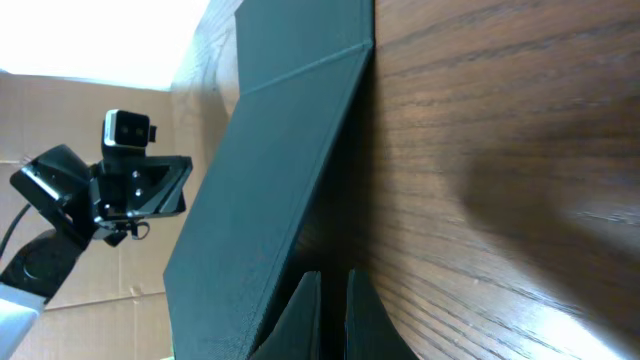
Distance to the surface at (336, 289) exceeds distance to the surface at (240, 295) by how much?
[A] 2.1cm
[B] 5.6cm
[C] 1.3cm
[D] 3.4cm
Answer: D
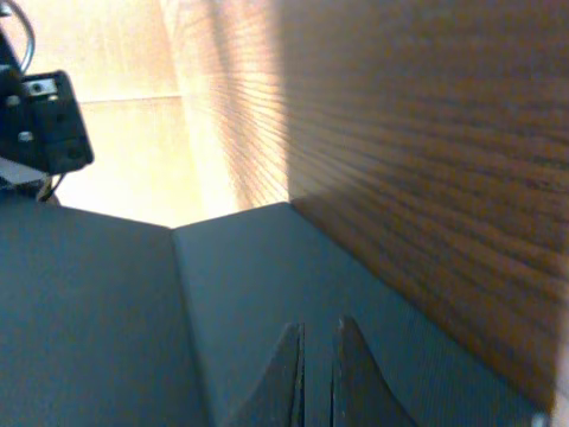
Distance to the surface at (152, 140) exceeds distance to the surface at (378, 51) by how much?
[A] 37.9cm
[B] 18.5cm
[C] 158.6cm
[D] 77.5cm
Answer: D
